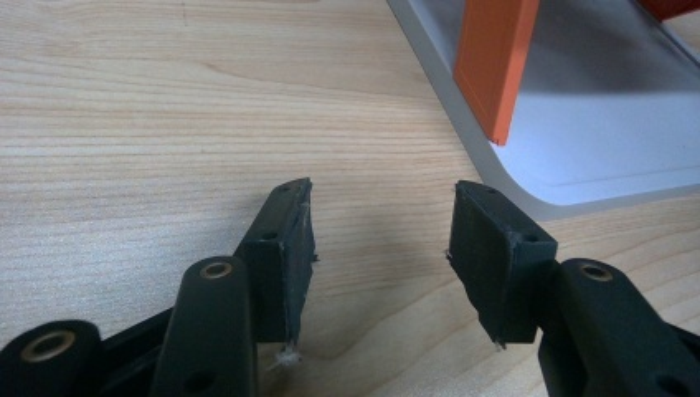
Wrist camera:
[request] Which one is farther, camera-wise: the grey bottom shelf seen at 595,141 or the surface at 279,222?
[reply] the grey bottom shelf seen at 595,141
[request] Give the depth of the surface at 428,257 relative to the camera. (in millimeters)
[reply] 120mm
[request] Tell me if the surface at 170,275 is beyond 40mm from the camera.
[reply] yes
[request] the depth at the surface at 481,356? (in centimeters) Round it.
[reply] 11cm
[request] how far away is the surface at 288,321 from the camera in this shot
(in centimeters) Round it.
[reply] 7cm
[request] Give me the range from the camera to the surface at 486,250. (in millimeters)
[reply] 80mm
